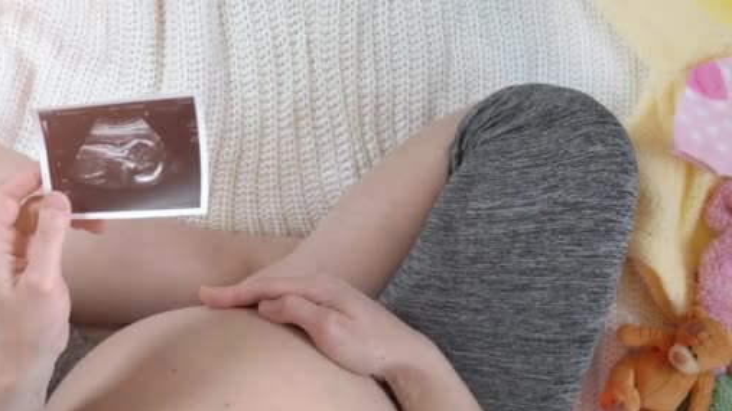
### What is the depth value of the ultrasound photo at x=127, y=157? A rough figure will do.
78 cm

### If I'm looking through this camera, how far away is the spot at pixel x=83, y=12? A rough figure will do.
108 cm

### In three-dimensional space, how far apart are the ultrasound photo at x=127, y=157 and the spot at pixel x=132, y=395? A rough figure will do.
15 cm

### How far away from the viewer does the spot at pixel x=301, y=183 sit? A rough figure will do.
107 cm

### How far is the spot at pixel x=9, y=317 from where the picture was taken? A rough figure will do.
73 cm

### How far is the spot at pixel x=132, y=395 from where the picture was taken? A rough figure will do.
78 cm

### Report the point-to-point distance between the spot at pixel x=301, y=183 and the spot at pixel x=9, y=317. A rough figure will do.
40 cm

